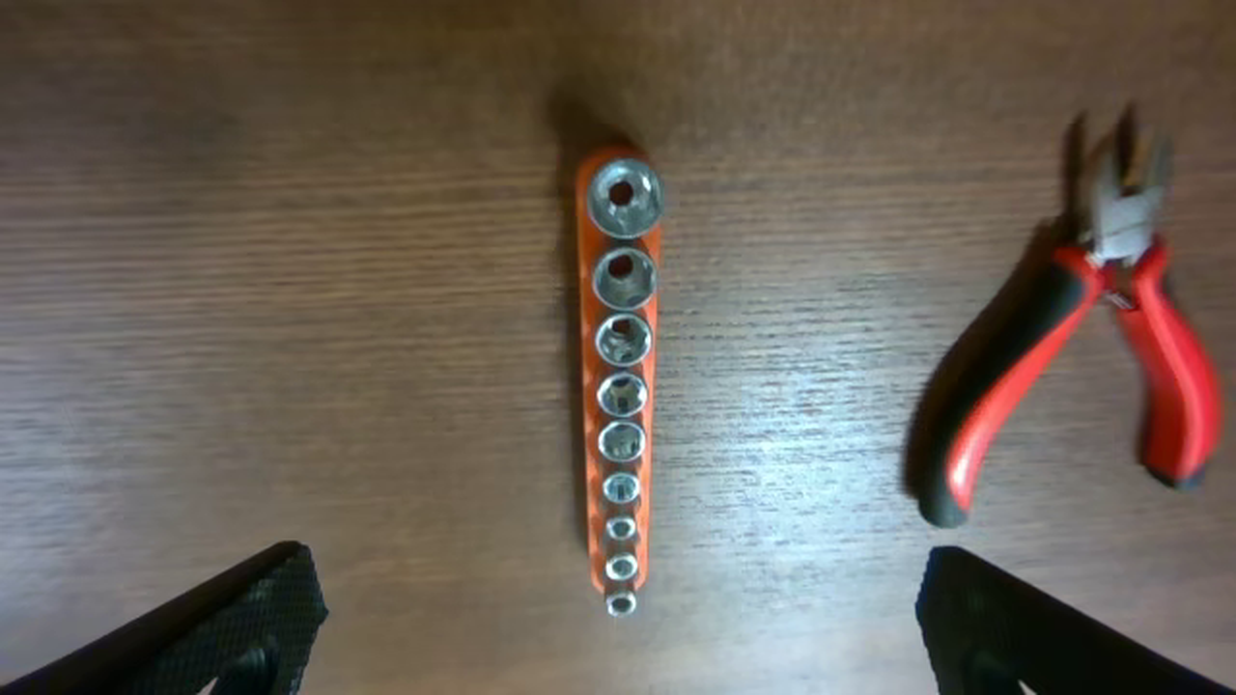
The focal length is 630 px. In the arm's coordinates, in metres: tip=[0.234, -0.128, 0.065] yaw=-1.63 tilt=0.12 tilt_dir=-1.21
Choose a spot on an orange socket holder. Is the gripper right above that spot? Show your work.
Orange socket holder: at (593, 242)
Where the gripper would land: (585, 398)
Gap right in the image ≈ 0.002 m
Gap up in the image ≈ 0.038 m
Image right, in the arm's axes = (cos(yaw), sin(yaw)) = (cos(-1.63), sin(-1.63)) = (-0.059, -0.998)
Image up, in the arm's axes = (-sin(yaw), cos(yaw)) = (0.998, -0.059)
Move = gap right × image right + gap up × image up = 0.002 × (-0.059, -0.998) + 0.038 × (0.998, -0.059) = (0.038, -0.004) m
New position = tip + move = (0.234, -0.128) + (0.038, -0.004) = (0.272, -0.132) m
Length of the move = √(0.038² + (-0.004)²) = 0.038 m
Lined up (within 0.02 m)? 0.038 ≥ 0.02, so no
